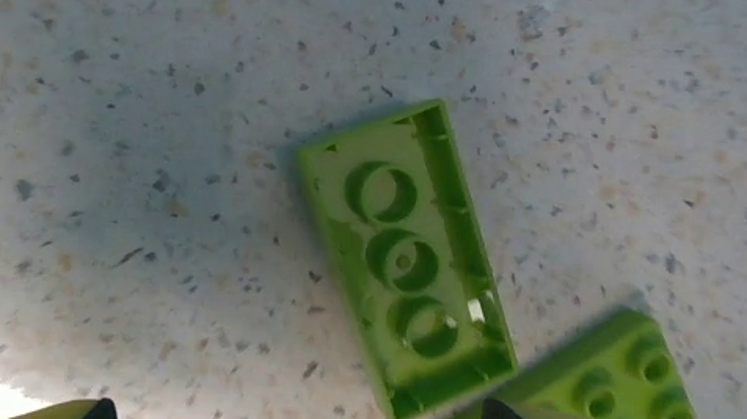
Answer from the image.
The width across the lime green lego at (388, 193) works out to 31 millimetres.
